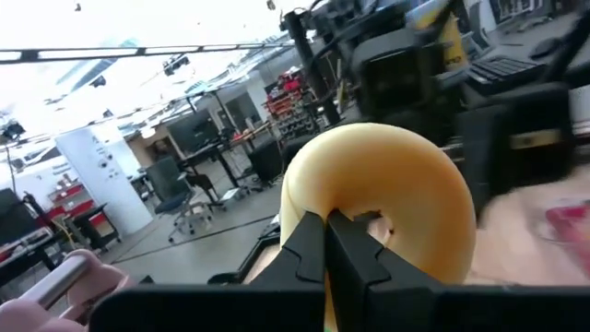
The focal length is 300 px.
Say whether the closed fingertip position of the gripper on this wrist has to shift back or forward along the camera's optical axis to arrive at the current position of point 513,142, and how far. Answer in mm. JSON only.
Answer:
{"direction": "forward", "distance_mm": 66}

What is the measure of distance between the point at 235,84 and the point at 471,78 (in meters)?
5.238

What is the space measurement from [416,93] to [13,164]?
5919 mm

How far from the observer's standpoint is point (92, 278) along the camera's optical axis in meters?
0.338

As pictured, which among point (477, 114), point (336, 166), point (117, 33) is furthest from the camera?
point (117, 33)

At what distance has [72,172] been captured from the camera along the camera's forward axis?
4.935 meters

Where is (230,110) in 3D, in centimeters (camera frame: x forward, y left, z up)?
(547.0, 123.8, 107.5)

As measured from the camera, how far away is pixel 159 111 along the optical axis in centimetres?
558.7

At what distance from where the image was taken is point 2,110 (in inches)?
162.54

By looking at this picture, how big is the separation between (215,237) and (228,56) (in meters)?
3.599

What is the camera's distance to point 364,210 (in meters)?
0.112

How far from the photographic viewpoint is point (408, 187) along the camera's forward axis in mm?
108

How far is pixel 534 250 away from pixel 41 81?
230.73 inches

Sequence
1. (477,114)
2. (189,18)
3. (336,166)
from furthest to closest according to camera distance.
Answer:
(189,18) > (477,114) > (336,166)

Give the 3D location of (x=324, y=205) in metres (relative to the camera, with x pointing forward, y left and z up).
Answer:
(0.104, -0.009, -0.013)

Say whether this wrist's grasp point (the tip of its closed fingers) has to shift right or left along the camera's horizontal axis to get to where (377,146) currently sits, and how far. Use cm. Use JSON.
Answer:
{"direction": "right", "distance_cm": 1.9}

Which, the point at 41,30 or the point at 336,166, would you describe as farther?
the point at 41,30

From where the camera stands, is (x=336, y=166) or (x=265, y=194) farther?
(x=265, y=194)

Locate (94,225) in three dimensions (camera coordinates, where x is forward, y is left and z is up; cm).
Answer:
(505.9, 347.3, -96.6)

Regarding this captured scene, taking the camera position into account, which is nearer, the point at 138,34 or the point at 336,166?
the point at 336,166

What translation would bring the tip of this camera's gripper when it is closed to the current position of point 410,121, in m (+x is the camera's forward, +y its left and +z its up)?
(0.108, -0.072, 0.054)

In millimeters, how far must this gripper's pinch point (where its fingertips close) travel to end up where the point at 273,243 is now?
653

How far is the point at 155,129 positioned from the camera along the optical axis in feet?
18.350

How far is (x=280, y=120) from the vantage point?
18.051 feet

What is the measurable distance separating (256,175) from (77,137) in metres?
3.165

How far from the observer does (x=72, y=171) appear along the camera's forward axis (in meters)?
4.933

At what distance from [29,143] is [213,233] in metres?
3.393
